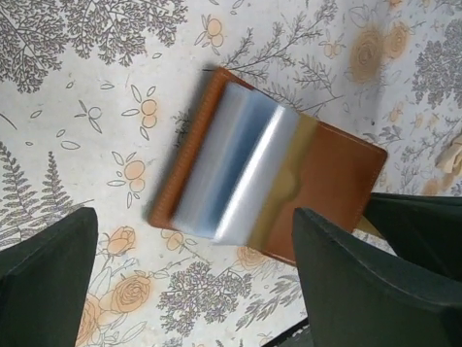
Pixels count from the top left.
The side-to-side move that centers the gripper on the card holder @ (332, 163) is 9 cm right.
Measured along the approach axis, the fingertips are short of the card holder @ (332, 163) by 10 cm.
